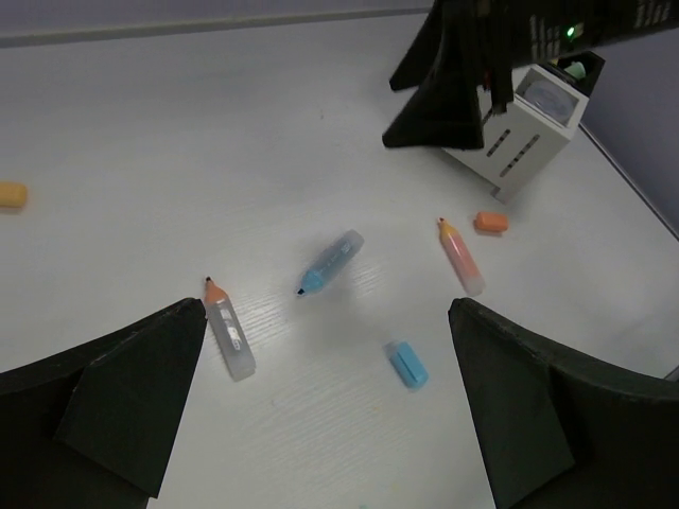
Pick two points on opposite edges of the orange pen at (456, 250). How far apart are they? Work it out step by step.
Actual size ≈ 10.3 cm
Endpoints: (441, 219), (478, 294)
Size in pixels = √((478 − 441)² + (294 − 219)²) = 84 px
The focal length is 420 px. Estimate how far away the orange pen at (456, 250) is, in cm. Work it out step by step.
Distance from the camera = focal length × actual size ÷ size in pixels = 420 × 10.3 ÷ 84 = 51.5 cm
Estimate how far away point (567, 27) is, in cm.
25.4
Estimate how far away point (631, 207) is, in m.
0.65
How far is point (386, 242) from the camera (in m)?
0.49
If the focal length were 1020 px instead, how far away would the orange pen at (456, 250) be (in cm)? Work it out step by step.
Distance from the camera = focal length × actual size ÷ size in pixels = 1020 × 10.3 ÷ 84 = 125.1 cm
